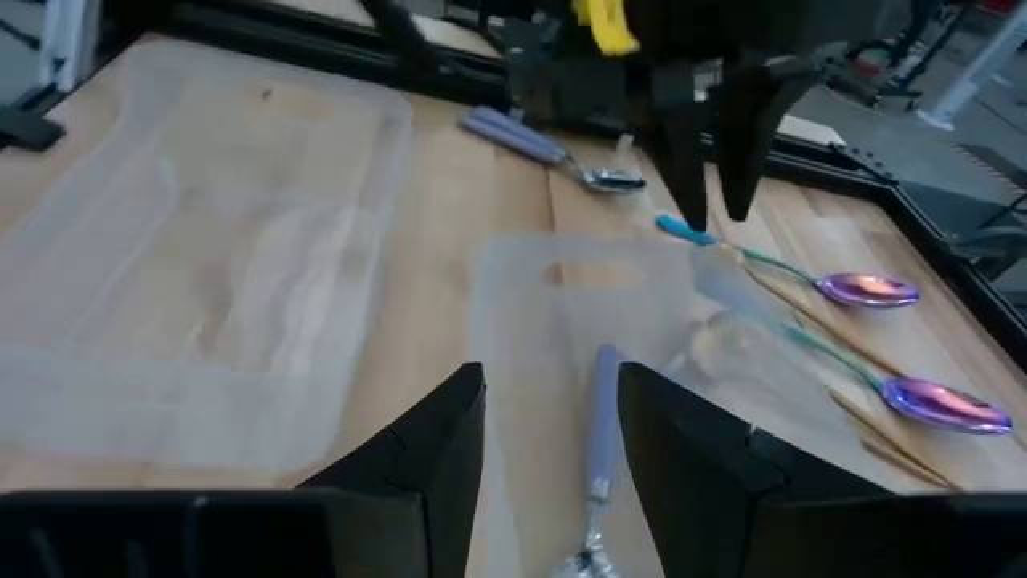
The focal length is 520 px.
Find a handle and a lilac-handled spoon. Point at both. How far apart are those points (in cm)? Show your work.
Handle: at (604, 431), depth ≈ 27.1 cm
Lilac-handled spoon: at (612, 182), depth ≈ 44.3 cm
Gap in the image plane ≈ 17.0 cm
Depth gap = 44.3 - 27.1 = 17.2 cm
Distance = √(gap in the image plane² + depth gap²) = √(17.0² + 17.2²) = 24.2 cm
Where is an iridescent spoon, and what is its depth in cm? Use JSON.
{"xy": [860, 289], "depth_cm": 41.4}
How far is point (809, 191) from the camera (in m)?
0.563
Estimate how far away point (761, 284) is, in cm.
41.6
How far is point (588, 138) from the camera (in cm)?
50.8
